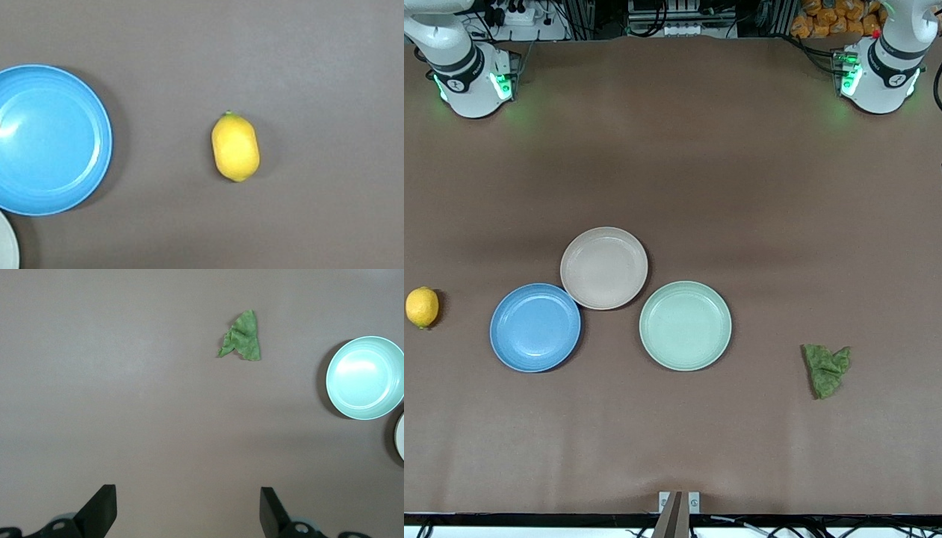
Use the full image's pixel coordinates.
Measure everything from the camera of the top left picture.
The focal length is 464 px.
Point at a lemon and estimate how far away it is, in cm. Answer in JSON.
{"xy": [234, 148], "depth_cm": 58.5}
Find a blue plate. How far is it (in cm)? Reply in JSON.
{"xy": [36, 139], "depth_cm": 61.5}
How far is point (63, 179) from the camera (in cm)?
61.8
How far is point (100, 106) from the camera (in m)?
0.610
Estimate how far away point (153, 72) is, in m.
0.629
